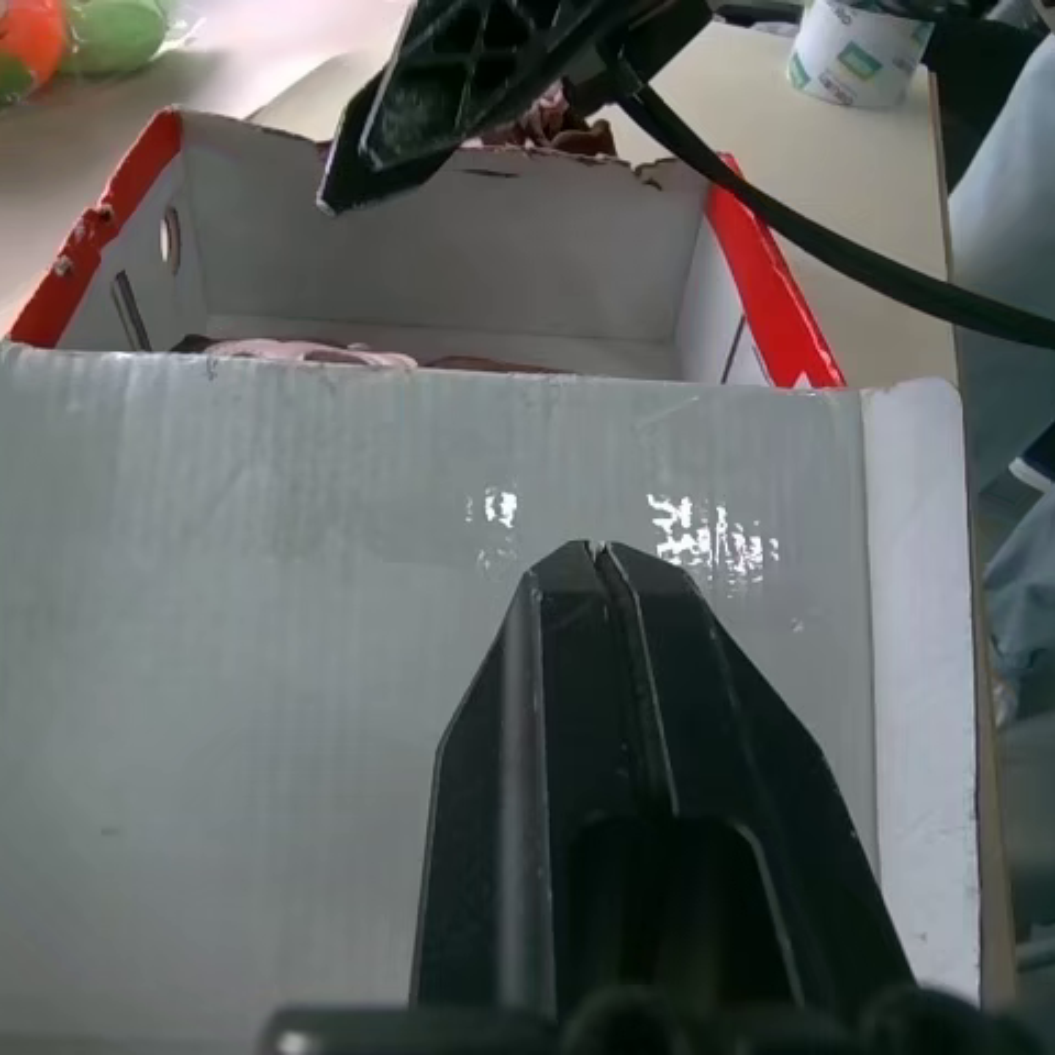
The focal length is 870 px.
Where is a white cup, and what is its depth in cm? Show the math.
Location: (858, 49)
Edges: (795, 42), (912, 71)
Apparent span = √((912 - 795)² + (71 - 42)²) = 121 px
Real span ≈ 7.5 cm
Depth = focal length · real span / apparent span = 870 · 7.5 / 121 = 53.9 cm
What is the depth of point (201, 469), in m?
0.127
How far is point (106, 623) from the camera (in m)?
0.122
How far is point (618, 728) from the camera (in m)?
0.063
